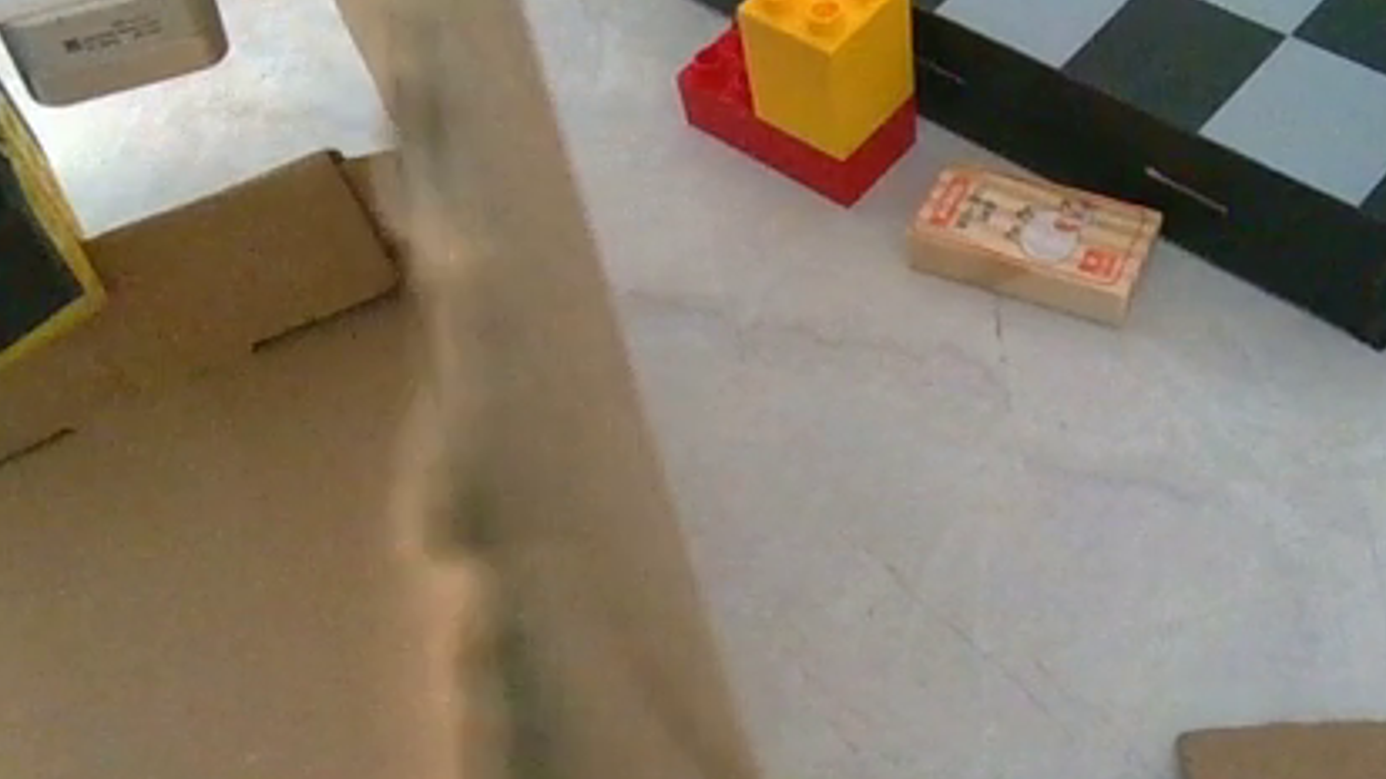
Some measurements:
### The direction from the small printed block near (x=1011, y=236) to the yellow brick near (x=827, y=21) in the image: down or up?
up

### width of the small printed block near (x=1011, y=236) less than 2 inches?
yes

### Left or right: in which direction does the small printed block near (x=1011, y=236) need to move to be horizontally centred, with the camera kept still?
left

